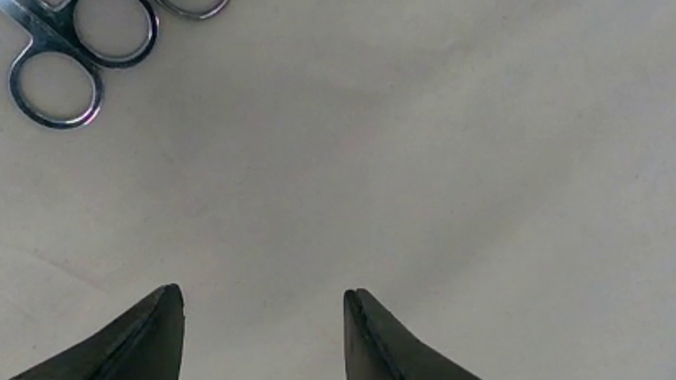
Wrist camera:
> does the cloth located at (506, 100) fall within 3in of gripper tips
no
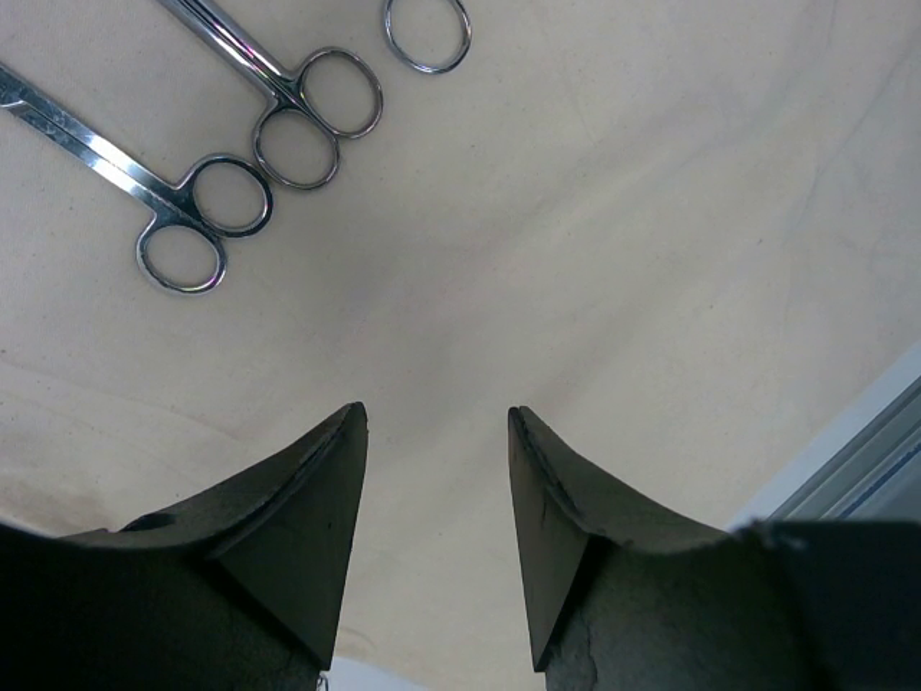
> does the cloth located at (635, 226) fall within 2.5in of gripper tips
no
